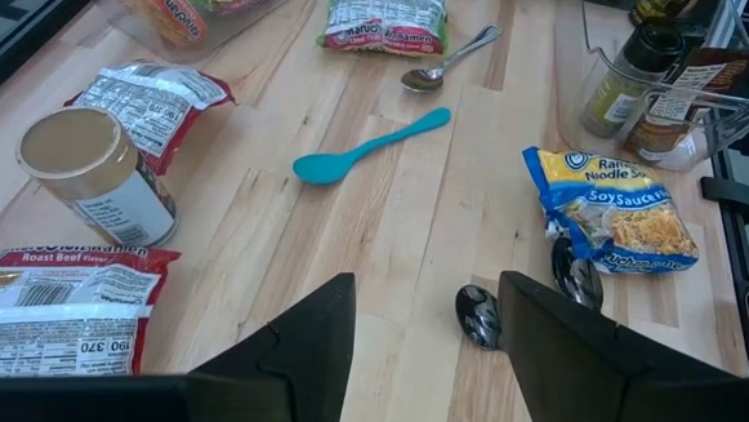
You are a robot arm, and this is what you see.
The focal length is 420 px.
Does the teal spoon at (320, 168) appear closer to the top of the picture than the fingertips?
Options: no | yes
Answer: yes
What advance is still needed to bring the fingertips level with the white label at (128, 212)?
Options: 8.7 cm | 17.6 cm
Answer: 17.6 cm
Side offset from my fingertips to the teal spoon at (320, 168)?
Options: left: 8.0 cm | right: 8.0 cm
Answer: left: 8.0 cm
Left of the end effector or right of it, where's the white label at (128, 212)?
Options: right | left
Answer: left
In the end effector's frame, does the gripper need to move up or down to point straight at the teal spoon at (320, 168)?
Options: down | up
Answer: down
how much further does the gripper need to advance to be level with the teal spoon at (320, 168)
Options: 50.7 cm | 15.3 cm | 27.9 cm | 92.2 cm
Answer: 27.9 cm
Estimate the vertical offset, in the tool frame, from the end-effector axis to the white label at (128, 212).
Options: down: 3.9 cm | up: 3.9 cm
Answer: down: 3.9 cm
